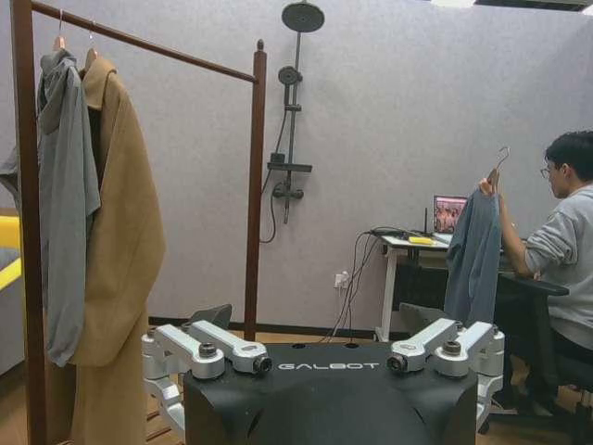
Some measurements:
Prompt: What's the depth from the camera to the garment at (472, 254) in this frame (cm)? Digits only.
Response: 141.2

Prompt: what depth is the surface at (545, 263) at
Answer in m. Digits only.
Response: 1.336

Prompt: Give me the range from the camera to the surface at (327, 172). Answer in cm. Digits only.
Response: 233.8

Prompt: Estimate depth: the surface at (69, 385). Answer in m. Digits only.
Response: 1.044

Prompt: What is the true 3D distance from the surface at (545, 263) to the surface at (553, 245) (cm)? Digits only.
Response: 7.8

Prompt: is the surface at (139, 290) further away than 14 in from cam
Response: yes

